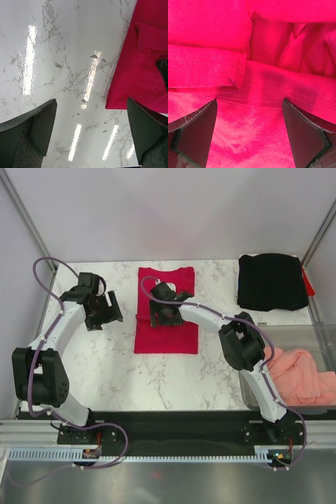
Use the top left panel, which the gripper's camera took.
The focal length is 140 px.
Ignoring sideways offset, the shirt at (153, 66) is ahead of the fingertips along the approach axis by 11.8 centimeters.
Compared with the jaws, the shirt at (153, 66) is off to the right.
